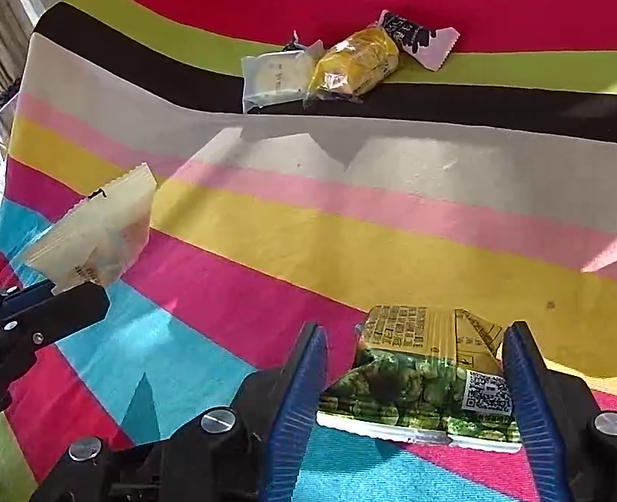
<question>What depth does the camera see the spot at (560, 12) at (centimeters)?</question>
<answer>Estimated at 25.5 cm.</answer>
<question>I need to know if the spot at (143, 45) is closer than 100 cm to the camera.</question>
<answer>Yes</answer>
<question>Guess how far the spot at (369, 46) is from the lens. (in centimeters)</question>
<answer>About 30.2 cm from the camera.</answer>
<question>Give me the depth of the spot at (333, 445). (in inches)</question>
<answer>Somewhere near 6.1 in.</answer>
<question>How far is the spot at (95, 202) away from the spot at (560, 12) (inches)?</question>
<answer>I get 12.1 in.</answer>
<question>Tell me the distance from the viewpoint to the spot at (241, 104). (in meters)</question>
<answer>Roughly 0.399 m from the viewpoint.</answer>
